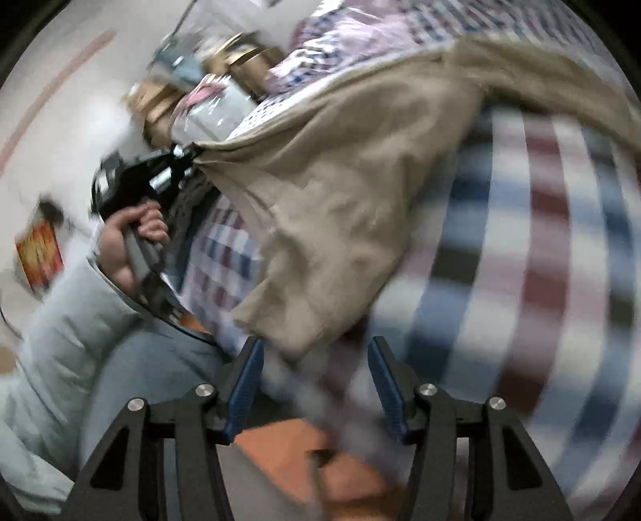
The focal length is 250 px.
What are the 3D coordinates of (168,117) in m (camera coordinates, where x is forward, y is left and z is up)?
(1.150, 0.973, 1.062)

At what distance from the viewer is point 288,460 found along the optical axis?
0.565 metres

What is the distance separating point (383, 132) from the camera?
0.138m

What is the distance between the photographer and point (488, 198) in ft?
0.332

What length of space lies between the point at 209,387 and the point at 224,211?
0.996ft

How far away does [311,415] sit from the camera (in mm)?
153

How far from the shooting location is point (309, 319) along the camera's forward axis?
0.138 metres

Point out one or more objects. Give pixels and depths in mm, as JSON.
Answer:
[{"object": "checked bedspread", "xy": [521, 249], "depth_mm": 83}, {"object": "beige garment", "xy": [353, 192], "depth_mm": 148}]

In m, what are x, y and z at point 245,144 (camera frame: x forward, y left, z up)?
(0.258, 0.085, 0.161)

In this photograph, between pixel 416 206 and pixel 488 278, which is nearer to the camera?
pixel 488 278

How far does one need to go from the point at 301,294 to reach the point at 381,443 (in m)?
0.099

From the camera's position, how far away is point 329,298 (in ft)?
0.437

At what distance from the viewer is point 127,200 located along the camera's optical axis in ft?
0.778

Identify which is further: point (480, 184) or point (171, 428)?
point (480, 184)

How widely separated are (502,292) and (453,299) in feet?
0.079

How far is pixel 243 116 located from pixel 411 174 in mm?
1424

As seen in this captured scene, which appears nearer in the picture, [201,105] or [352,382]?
[352,382]

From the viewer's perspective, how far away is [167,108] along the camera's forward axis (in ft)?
3.653
